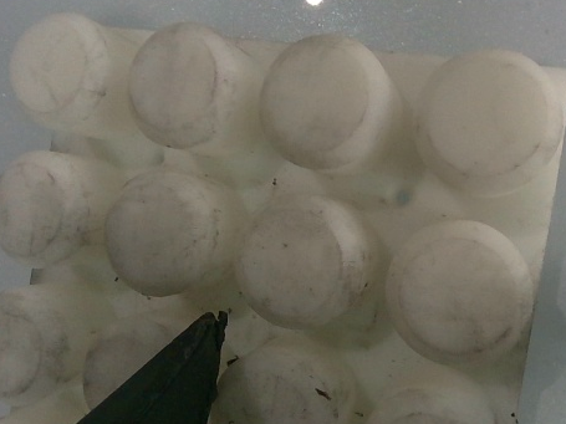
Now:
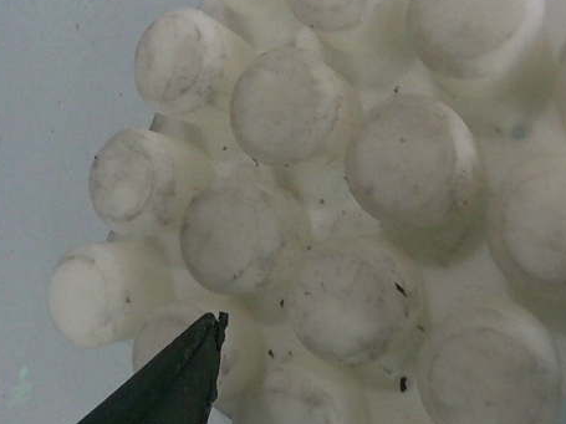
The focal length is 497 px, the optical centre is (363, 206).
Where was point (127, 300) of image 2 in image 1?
out of view
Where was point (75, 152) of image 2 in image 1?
out of view
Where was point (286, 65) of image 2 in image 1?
moved
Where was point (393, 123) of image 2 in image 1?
moved
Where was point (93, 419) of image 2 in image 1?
on the gripper
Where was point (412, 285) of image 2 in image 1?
moved
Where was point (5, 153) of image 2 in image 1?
out of view
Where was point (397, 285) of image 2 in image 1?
moved
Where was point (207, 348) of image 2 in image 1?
on the gripper
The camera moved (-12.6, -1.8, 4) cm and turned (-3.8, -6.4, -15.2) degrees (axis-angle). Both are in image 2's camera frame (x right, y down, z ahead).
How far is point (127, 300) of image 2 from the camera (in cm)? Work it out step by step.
Same point in image 1: out of view, so can't triangulate
Estimated depth ~ 12.6 cm
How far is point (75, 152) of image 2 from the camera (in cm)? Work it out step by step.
Same point in image 1: out of view, so can't triangulate
Estimated depth ~ 17.2 cm
